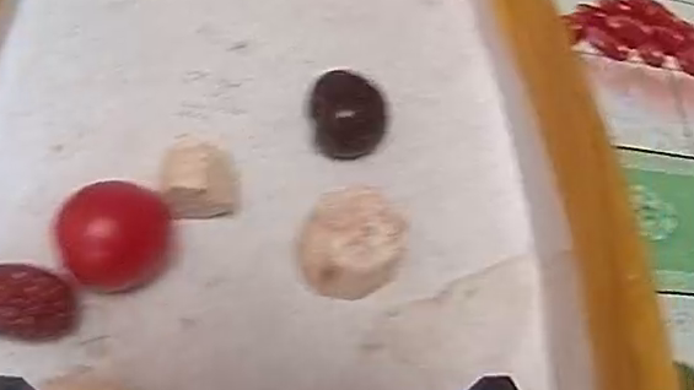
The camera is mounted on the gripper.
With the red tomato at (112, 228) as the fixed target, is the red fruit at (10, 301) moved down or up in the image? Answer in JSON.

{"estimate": "up"}

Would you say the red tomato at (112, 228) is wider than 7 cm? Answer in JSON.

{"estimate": false}

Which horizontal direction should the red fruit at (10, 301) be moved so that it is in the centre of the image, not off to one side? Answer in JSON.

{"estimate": "right"}

